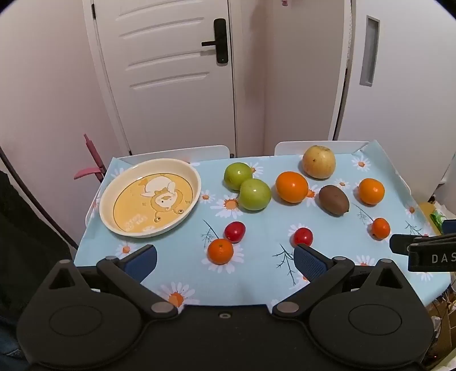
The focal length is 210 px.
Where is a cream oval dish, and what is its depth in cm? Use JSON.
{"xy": [154, 195], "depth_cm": 40.5}
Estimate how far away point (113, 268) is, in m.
0.083
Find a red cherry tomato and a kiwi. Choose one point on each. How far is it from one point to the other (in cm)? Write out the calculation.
Red cherry tomato: pixel (235, 231), depth ≈ 31.7 cm
Kiwi: pixel (333, 199), depth ≈ 33.8 cm
Gap in the image plane ≈ 18.0 cm
Depth gap = 33.8 − 31.7 = 2.1 cm
Straight-line distance = √(gap in the image plane² + depth gap²) = √(18.0² + 2.1²) = 18.1 cm
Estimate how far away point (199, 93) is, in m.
1.168
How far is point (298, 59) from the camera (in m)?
0.614
